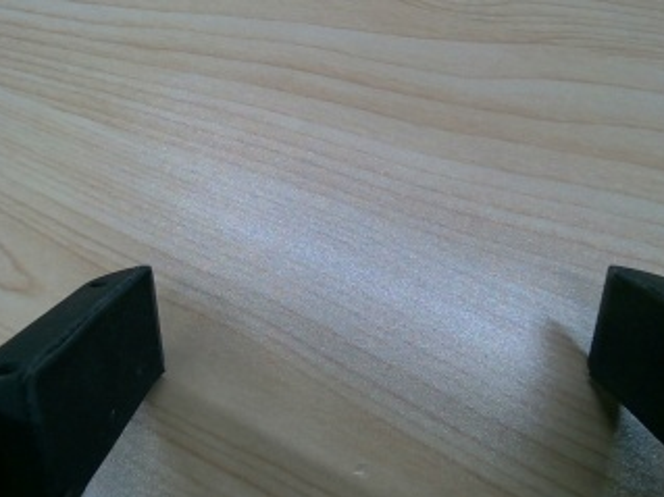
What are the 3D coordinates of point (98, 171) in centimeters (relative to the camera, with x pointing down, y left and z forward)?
(-2.1, 6.4, 12.4)

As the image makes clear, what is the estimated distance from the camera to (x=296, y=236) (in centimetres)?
11.3

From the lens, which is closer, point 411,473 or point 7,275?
point 411,473

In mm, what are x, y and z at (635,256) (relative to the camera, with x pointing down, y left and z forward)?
(2, -73, 108)

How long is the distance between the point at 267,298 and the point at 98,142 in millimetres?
70

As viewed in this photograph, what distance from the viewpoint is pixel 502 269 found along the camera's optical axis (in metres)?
0.108

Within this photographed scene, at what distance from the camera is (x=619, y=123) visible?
0.419 feet

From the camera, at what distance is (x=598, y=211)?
11.5 centimetres

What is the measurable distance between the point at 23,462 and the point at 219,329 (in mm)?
49

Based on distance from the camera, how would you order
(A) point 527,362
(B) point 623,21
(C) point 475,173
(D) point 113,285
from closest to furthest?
(D) point 113,285
(A) point 527,362
(C) point 475,173
(B) point 623,21

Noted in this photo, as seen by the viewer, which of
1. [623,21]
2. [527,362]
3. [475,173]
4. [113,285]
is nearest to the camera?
[113,285]

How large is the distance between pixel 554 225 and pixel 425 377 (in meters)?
0.052

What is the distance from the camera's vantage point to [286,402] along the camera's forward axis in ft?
0.310

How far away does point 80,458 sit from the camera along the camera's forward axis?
6.3 centimetres

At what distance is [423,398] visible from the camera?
0.310ft

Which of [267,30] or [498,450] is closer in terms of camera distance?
[498,450]

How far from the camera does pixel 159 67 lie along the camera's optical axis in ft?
0.467

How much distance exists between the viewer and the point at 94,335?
2.61 inches

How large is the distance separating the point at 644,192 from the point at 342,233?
8.0cm

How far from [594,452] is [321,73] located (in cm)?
12.1

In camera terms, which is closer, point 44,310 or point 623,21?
point 44,310

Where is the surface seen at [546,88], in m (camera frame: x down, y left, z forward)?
(-0.048, -0.064, 0.135)

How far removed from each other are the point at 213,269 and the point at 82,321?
4.5 cm
